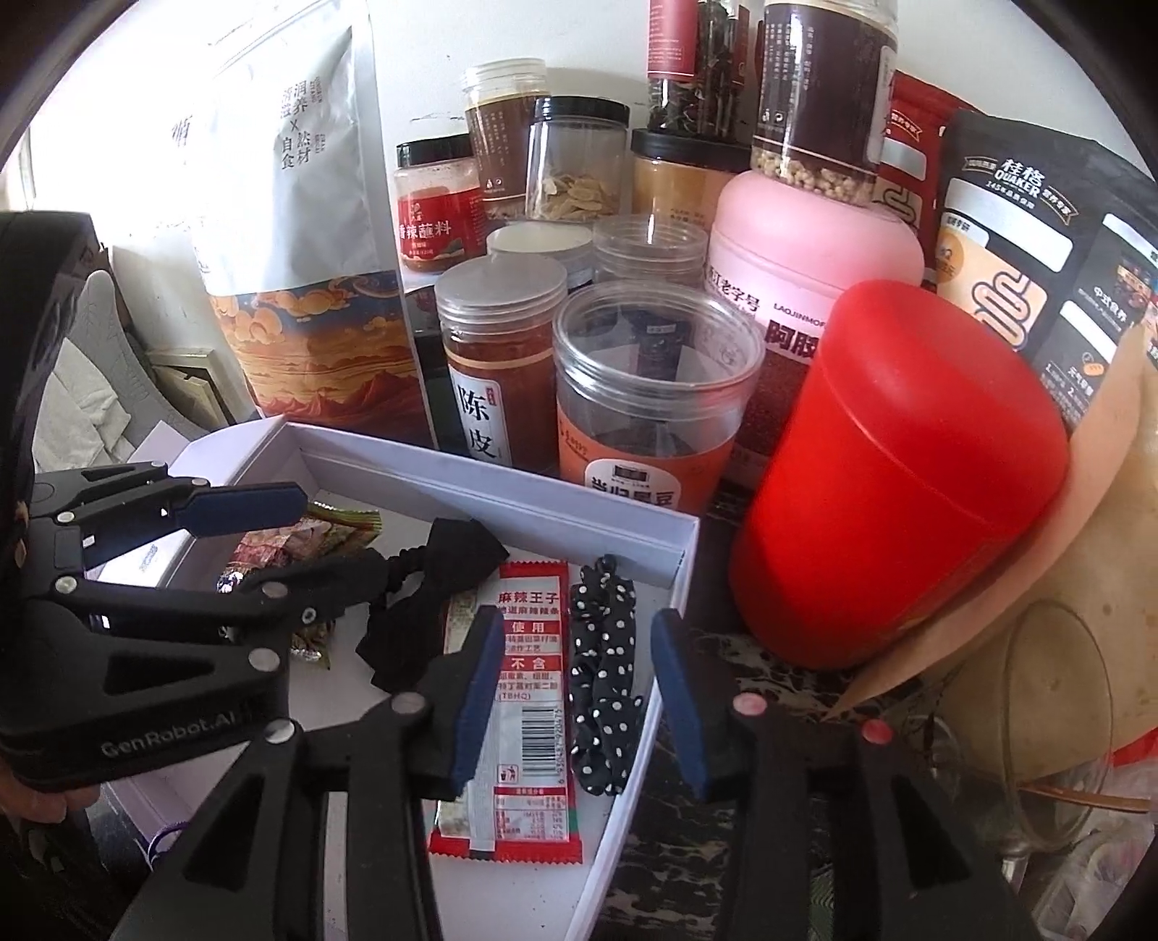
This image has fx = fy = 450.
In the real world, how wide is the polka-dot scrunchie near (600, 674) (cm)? About 2.5 cm
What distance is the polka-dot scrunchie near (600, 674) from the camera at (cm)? About 15.9 cm
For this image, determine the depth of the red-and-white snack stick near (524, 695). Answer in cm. About 16.9 cm
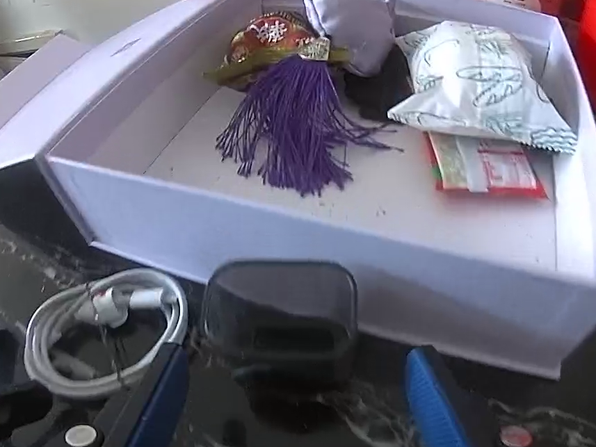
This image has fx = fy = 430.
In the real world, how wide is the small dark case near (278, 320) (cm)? About 4.6 cm
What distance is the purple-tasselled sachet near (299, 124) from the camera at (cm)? About 21.0 cm
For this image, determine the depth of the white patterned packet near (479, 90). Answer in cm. About 17.3 cm
